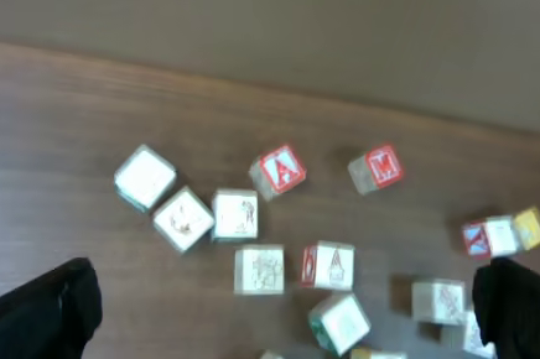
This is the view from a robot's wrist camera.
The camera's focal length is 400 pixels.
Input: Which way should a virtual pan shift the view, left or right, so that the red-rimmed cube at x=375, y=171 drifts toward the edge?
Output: left
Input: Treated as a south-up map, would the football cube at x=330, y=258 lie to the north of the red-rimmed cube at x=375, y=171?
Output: yes
